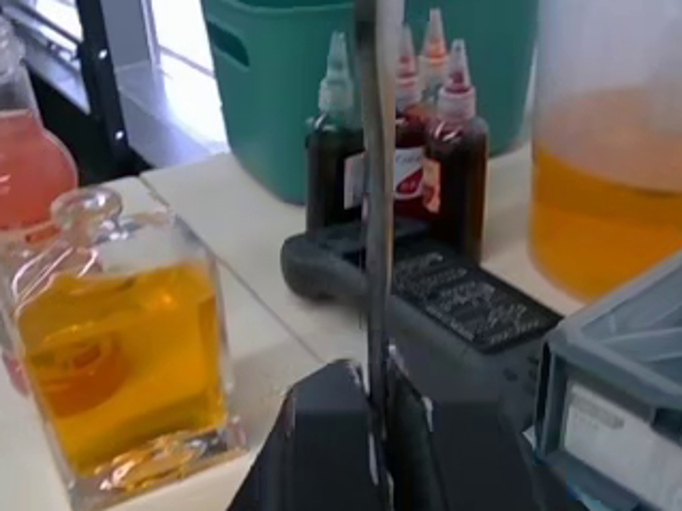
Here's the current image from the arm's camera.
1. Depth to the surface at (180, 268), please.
350 mm.
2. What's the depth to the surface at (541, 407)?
352 mm.
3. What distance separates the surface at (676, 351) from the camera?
317 mm.
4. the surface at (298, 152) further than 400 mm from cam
Yes.
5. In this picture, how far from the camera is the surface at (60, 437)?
348 mm.
